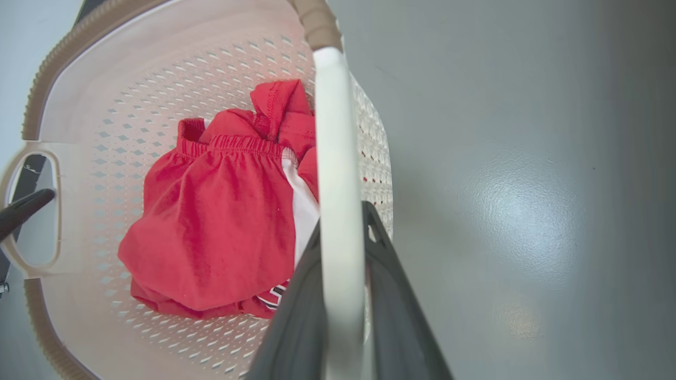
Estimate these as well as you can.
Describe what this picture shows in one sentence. A light plastic basket with red clothing inside sits on a smooth grey surface, with dark gripper parts reaching in at its sides.
Range to the handle bar @ (x=333, y=136)? 7 cm
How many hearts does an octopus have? An octopus has three hearts.
Find the difference in distance from the camera, the spot at pixel (x=83, y=225) versus the spot at pixel (x=620, y=200). 7 cm
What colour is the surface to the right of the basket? Grey
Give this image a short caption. Laundry basket holding red clothes
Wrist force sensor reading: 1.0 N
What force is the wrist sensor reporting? The wrist sensor is reporting a force of 1.0 N.
